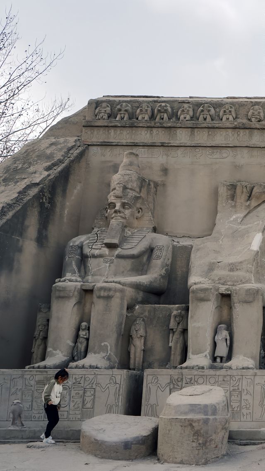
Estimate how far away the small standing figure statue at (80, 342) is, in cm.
1340.6
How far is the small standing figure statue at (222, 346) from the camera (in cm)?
1268.0
